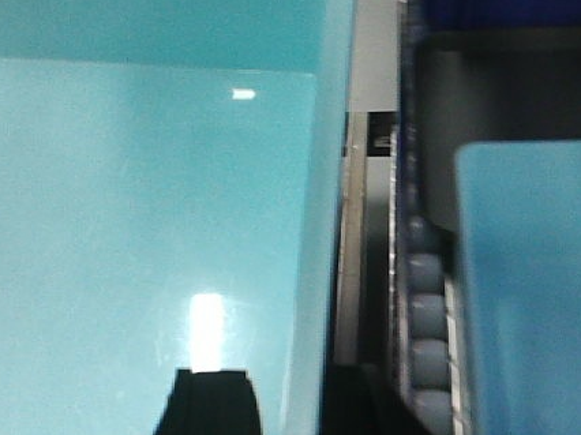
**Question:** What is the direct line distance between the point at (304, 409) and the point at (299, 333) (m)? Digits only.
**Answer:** 0.015

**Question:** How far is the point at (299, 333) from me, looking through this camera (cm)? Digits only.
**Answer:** 10.4

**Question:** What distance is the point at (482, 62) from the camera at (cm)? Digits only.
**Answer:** 57.3

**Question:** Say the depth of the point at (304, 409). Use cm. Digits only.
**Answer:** 9.2

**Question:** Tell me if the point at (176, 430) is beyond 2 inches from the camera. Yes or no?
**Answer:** Yes.

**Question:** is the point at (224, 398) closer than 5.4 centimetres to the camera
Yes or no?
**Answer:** No.

